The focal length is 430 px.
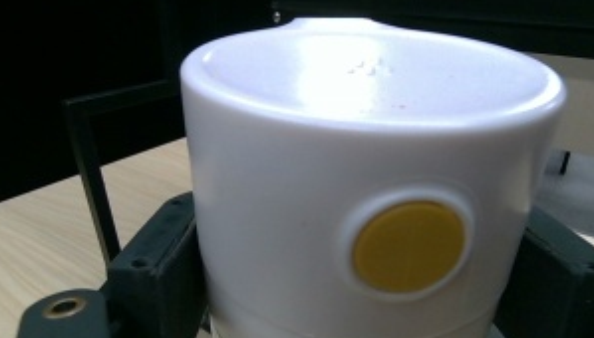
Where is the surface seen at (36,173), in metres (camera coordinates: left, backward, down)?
(0.570, -0.950, 0.011)

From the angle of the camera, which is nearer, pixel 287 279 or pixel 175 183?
pixel 287 279

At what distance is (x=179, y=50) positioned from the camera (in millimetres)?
309

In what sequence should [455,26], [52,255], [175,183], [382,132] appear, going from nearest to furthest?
[382,132], [455,26], [52,255], [175,183]

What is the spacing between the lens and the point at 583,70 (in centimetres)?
130.0

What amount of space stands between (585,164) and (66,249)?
2414 mm

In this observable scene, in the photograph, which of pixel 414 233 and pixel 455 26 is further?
pixel 455 26

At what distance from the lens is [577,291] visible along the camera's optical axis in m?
0.06

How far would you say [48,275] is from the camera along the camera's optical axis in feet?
1.08

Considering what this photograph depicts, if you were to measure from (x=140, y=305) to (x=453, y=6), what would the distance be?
0.29 metres

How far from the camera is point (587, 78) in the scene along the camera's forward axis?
130.0 centimetres

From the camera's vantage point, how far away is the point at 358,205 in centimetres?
4.5

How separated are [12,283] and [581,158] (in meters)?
2.52

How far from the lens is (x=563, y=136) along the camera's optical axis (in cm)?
139.4

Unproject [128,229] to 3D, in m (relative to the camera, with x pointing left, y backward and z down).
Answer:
(0.152, -0.389, 0.055)

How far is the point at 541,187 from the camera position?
74.82 inches

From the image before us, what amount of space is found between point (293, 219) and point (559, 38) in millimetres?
280

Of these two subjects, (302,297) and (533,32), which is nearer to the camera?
(302,297)

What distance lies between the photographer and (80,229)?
15.30 inches

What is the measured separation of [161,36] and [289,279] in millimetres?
286

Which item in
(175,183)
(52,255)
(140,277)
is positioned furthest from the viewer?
(175,183)

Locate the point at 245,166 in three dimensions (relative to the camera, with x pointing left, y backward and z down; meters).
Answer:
(0.006, -0.048, 0.000)

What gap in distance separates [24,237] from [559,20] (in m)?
0.44
